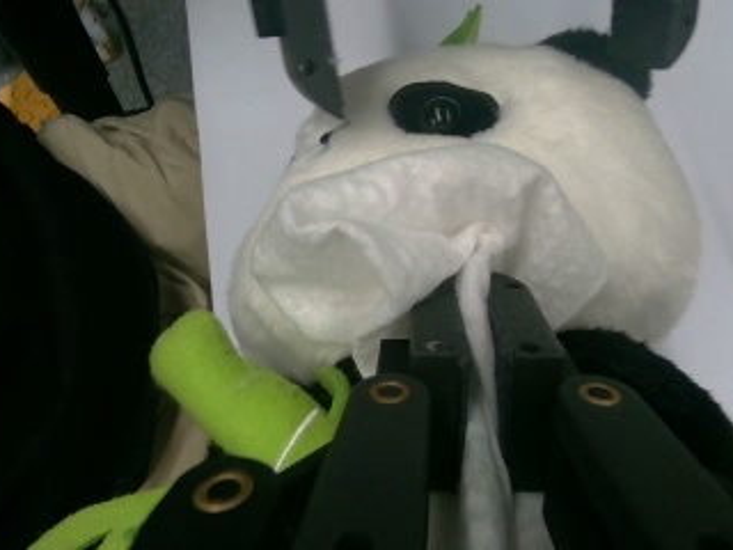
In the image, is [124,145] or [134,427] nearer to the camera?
[134,427]

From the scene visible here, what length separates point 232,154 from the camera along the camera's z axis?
24.1 centimetres

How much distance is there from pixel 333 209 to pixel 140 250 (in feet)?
0.938

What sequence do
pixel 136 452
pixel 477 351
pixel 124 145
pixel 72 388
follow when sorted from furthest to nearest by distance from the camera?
1. pixel 124 145
2. pixel 136 452
3. pixel 72 388
4. pixel 477 351

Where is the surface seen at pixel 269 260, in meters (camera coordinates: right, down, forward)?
(-0.018, -0.003, 0.098)

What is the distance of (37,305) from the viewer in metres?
0.276

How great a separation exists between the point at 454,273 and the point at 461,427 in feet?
0.103

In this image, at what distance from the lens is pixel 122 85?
1.140 m

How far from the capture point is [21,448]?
0.258m

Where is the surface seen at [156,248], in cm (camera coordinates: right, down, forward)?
(-14.2, -1.8, 35.4)

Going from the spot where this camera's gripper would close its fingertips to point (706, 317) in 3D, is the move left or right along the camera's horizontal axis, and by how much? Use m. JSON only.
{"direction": "right", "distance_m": 0.122}

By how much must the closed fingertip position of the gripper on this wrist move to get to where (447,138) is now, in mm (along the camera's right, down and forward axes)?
(-1, -38, 3)

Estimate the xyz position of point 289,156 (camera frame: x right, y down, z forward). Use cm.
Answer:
(-3.5, -5.5, 23.8)

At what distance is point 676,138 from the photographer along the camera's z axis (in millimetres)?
221

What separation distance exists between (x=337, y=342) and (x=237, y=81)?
0.200 metres

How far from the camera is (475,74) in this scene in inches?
5.31

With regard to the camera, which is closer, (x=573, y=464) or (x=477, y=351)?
(x=573, y=464)

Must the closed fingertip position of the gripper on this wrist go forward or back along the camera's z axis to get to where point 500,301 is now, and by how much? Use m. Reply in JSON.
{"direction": "back", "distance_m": 0.023}

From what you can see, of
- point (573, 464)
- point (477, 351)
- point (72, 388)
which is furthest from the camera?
point (72, 388)

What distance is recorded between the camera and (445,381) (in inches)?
2.93

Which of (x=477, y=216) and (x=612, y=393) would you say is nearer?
(x=612, y=393)

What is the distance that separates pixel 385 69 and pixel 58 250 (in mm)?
237

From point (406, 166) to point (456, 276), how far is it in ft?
0.076

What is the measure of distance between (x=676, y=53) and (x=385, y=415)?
4.87 inches

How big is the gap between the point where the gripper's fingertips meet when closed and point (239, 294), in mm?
49

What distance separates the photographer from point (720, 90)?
8.91 inches

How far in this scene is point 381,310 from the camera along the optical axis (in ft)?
0.305
